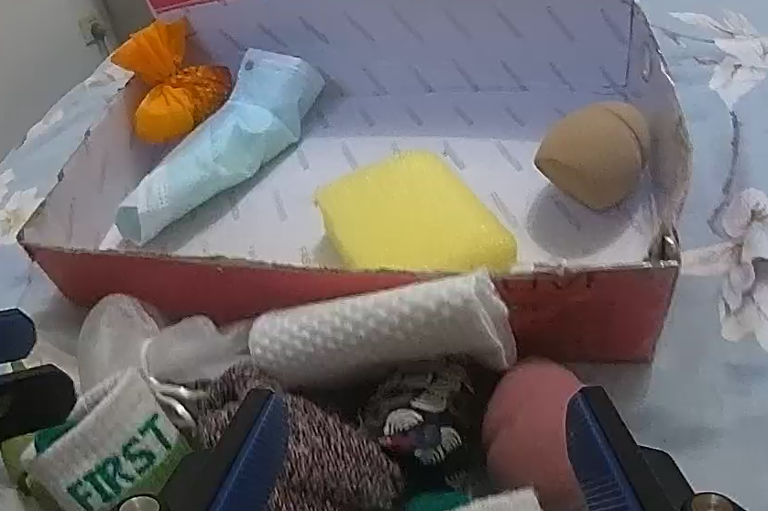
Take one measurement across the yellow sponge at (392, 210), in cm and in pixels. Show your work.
Physical size ~ 7.0 cm
Edges: (319, 209), (496, 212)
Size in pixels = sqrt((496 - 319)**2 + (212 - 209)**2) = 177 px
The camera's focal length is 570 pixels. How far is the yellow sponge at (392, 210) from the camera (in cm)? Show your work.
Depth = focal length * physical size / size in pixels = 570 * 7.0 / 177 = 22.5 cm
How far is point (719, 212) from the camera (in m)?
0.218
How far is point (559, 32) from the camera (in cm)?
26.4
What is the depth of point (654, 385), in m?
0.175
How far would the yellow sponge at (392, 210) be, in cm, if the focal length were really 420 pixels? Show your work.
Depth = focal length * physical size / size in pixels = 420 * 7.0 / 177 = 16.6 cm
